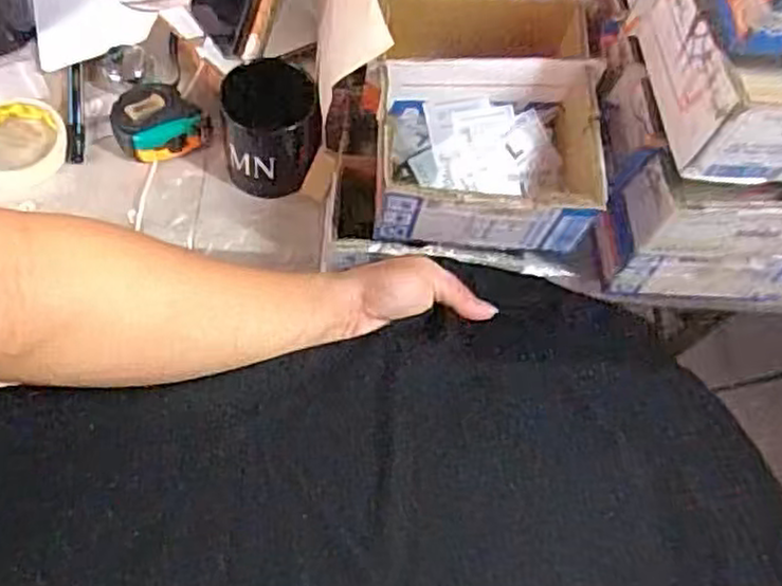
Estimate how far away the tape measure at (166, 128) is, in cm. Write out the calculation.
Edges: (110, 123), (209, 123)
Real size ≈ 9.3 cm
Size in pixels = 209 − 110 = 99 px
Focal length ≈ 750 px
Depth = focal length × real size / size in pixels = 750 × 9.3 / 99 = 70.5 cm
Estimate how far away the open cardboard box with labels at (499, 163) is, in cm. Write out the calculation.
Edges: (376, 162), (605, 162)
Real size ≈ 17.5 cm
Size in pixels = 605 − 376 = 229 px
Depth = focal length × real size / size in pixels = 750 × 17.5 / 229 = 57.3 cm
